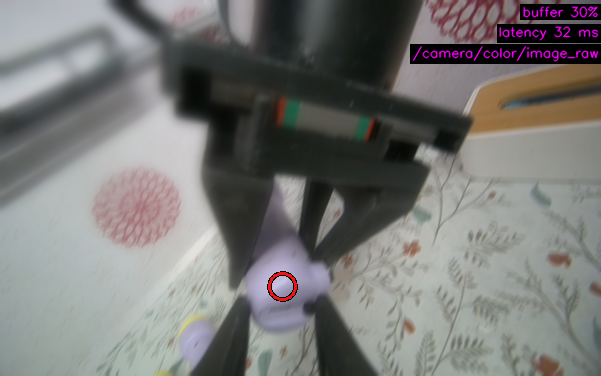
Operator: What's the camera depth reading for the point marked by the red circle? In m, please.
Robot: 0.088 metres
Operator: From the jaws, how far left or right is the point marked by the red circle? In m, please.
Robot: Left by 0.002 metres
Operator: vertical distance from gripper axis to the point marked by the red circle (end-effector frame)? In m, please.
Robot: Up by 0.014 metres
